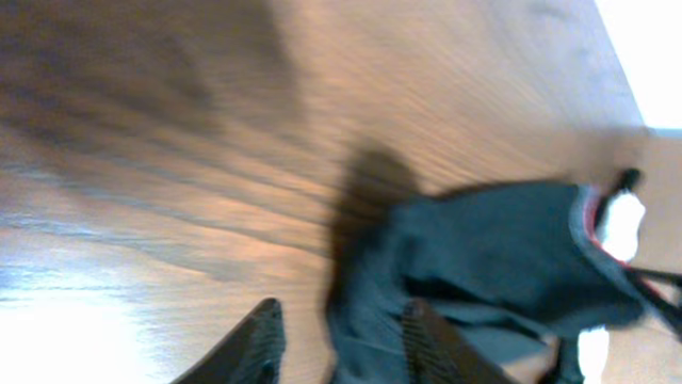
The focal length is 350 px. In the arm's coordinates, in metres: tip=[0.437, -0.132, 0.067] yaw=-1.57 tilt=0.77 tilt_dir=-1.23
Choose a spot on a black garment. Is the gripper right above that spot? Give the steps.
Black garment: at (488, 252)
Going straight down, the gripper lands at: (217, 236)
Gap right in the picture ≈ 0.238 m
Gap up in the picture ≈ -0.066 m
Picture right, in the arm's axes = (cos(yaw), sin(yaw)) = (cos(-1.57), sin(-1.57)) = (0.001, -1.000)
Picture up, in the arm's axes = (-sin(yaw), cos(yaw)) = (1.000, 0.001)
Move = gap right × picture right + gap up × picture up = 0.238 × (0.001, -1.000) + (-0.066) × (1.000, 0.001) = (-0.066, -0.238) m
New position = tip + move = (0.437, -0.132) + (-0.066, -0.238) = (0.371, -0.370) m
Distance to move = √((-0.066)² + (-0.238)²) = 0.247 m
Lined up (within 0.02 m)? 0.247 ≥ 0.02, so no
